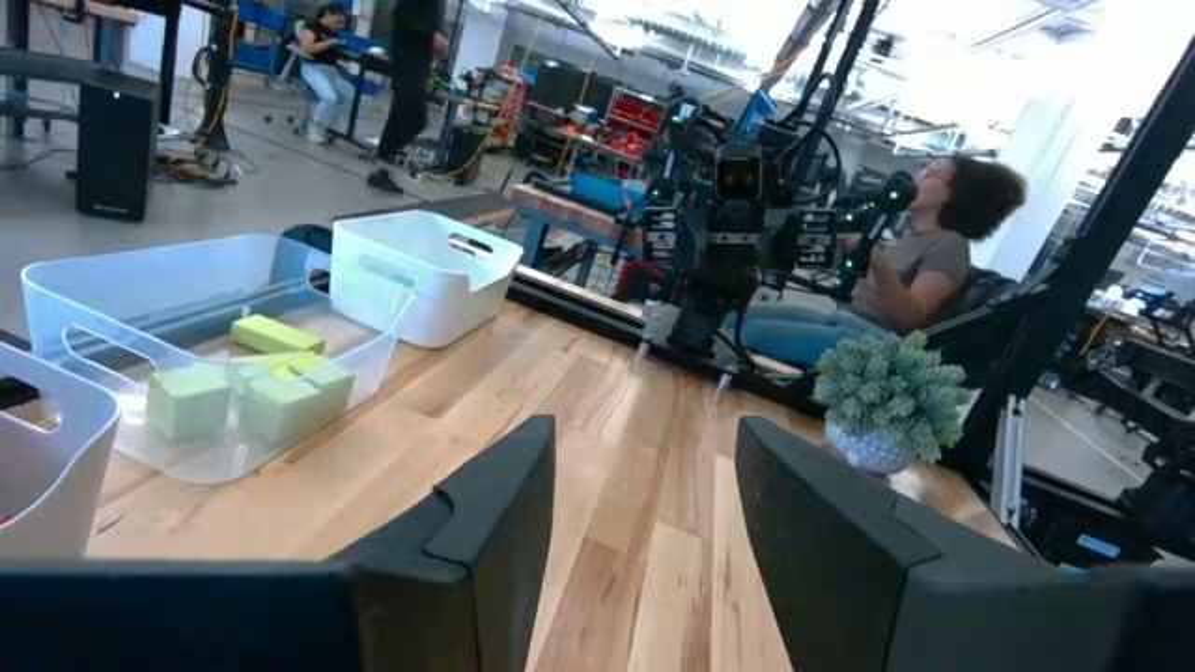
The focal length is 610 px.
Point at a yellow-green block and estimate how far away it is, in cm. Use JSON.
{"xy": [264, 335], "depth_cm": 45.0}
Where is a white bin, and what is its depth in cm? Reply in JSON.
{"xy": [454, 282], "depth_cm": 53.9}
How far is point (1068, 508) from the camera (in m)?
0.713
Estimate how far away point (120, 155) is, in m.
2.714
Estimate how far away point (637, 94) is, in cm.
435.1
